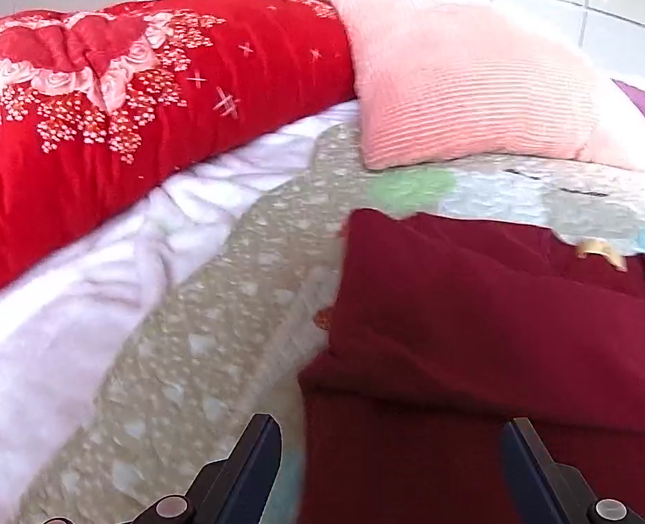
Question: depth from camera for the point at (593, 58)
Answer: about 149.5 cm

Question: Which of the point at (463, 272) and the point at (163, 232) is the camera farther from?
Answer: the point at (163, 232)

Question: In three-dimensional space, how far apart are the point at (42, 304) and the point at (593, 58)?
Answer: about 208.5 cm

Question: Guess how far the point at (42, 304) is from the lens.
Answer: about 31.5 cm

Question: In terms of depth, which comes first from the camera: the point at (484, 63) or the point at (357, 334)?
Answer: the point at (357, 334)

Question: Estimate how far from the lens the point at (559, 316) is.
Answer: about 24.8 cm

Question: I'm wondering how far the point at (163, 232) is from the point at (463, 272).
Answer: about 26.2 cm

